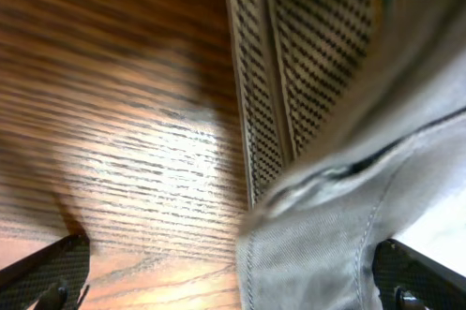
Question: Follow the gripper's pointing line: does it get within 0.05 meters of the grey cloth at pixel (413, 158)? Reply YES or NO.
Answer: NO

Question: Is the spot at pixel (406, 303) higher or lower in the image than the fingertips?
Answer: Lower.

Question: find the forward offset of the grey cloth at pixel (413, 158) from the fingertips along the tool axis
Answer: 0.011 meters.

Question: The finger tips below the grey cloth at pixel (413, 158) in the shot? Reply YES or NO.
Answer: YES.

